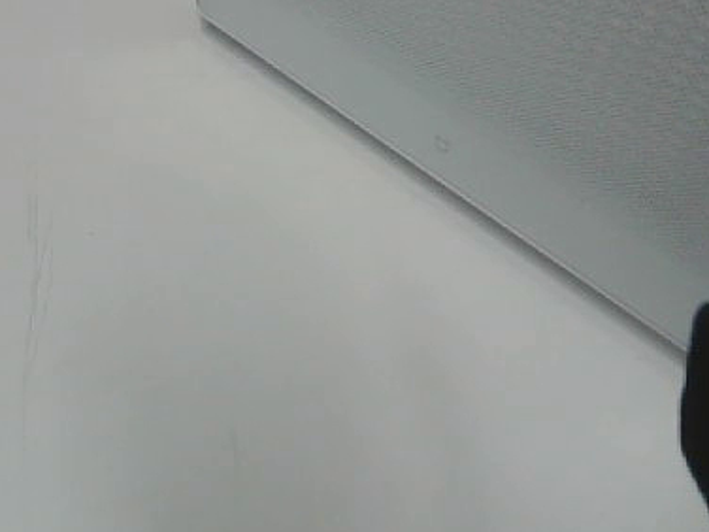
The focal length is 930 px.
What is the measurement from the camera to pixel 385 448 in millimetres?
380

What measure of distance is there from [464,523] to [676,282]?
129 mm

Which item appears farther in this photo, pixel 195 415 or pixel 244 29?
pixel 244 29

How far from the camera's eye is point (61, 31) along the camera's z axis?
50.1 cm

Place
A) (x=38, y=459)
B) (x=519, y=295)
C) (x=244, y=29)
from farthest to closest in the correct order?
(x=244, y=29) → (x=519, y=295) → (x=38, y=459)

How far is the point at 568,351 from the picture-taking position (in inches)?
16.16

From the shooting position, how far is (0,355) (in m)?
0.390

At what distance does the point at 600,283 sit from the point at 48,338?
24.0 centimetres

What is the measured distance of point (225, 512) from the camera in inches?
14.21

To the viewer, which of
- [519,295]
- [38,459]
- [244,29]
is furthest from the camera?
[244,29]

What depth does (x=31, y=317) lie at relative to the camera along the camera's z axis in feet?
1.313

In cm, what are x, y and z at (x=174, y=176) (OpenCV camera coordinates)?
(-8.8, -4.3, 44.9)

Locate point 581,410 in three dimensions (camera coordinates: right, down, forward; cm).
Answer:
(9.3, 5.8, 39.6)

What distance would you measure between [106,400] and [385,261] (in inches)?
5.35

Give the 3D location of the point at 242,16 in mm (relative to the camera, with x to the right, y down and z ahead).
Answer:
(-60, -134, 486)

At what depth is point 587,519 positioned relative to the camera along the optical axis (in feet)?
1.216

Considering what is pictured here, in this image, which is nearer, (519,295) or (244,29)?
(519,295)

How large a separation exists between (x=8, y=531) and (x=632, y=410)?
24.7cm

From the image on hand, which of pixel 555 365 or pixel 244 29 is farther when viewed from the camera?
pixel 244 29

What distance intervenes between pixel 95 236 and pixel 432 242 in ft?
0.512

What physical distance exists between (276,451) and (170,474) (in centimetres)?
4.1

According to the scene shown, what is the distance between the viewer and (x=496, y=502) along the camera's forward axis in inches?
14.61

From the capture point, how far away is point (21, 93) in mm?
472
